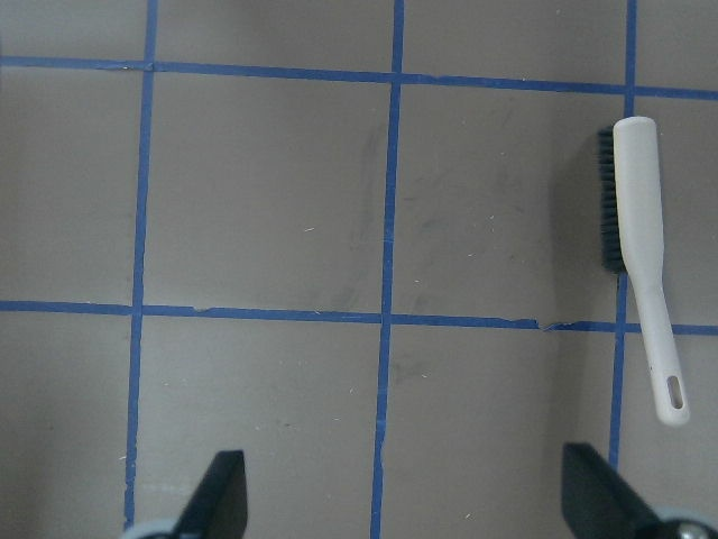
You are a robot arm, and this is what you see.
Q1. Is the camera closer to pixel (548, 313) than to pixel (567, 492)? True or false?
A1. false

Q2. Determine whether pixel (687, 345) is located at a distance greater than 110 cm from the camera. True or false?
A2. false

Q3. I need to know if pixel (397, 284) is closer than 40 cm to the camera. True or false?
A3. false

